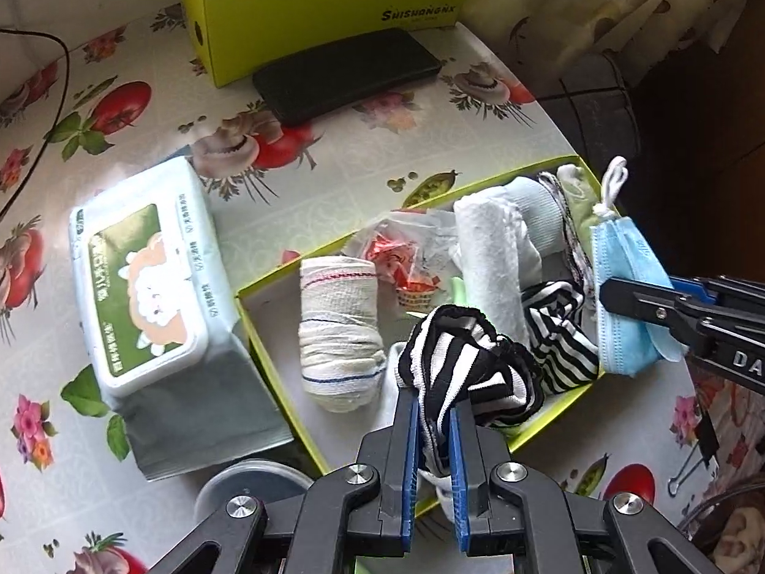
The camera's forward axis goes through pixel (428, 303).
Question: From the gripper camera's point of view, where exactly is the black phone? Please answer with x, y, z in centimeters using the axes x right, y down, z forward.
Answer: (-7.2, -19.9, 27.6)

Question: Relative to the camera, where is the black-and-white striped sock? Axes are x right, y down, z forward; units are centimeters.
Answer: (1.1, 2.0, 11.9)

